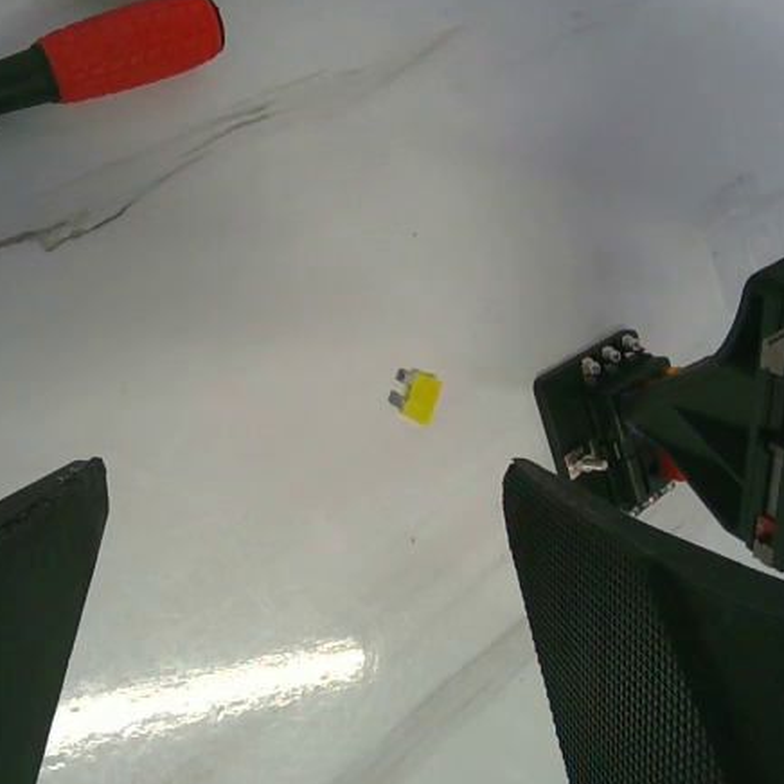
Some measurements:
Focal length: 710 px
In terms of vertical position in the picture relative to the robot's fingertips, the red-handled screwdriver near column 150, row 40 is further up.
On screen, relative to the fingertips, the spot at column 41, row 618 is lower.
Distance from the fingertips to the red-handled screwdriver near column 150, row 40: 5.5 inches.
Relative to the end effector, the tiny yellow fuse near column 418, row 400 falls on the right.
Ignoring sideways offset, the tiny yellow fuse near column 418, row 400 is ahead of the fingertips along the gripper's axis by 3.6 inches.
